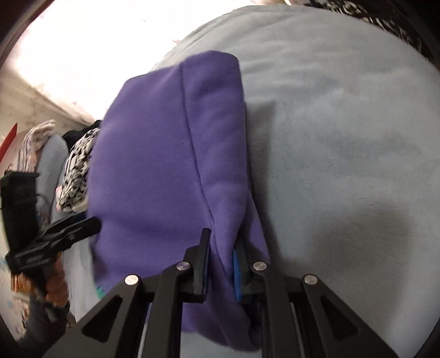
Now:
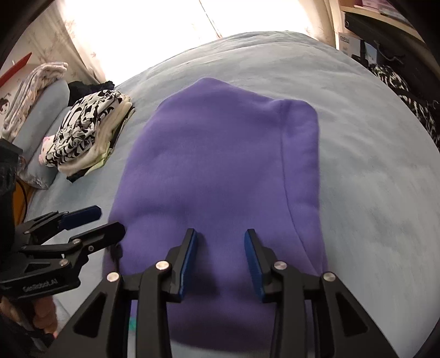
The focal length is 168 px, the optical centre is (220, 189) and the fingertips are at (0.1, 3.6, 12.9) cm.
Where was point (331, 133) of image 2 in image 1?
[268, 79]
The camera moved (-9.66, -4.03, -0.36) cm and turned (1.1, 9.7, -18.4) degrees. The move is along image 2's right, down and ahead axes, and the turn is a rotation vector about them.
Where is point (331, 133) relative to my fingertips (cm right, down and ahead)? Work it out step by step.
Same point in image 1: (268, 79)
Lens distortion: too large to triangulate
Depth by eye ≈ 21.4 cm
Right of the camera ≈ 17.6 cm
Down from the camera ≈ -8.8 cm
Offset = (right, down, depth) - fingertips = (17.6, -8.8, 21.4) - (0.1, 3.6, 12.9) = (17.5, -12.4, 8.5) cm
Between the fingers? no
